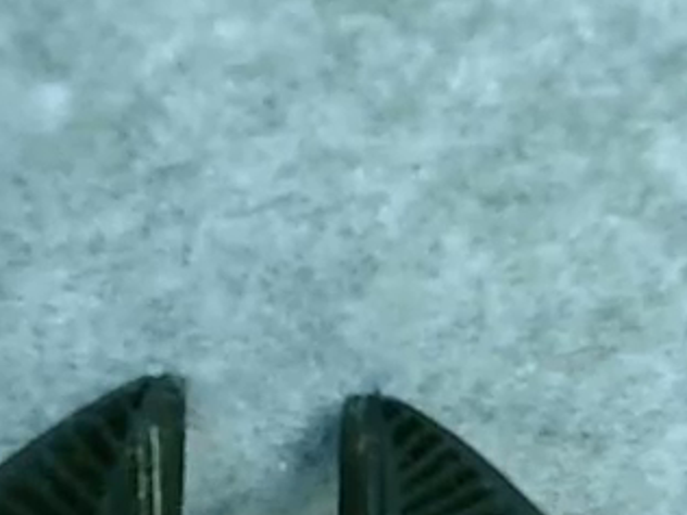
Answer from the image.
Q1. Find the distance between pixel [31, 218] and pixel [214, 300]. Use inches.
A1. Around 0.9 in

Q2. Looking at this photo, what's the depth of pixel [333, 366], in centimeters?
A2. Around 11.7 cm

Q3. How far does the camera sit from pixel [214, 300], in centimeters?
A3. Around 11.0 cm

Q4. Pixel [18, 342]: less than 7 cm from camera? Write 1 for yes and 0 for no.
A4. 0

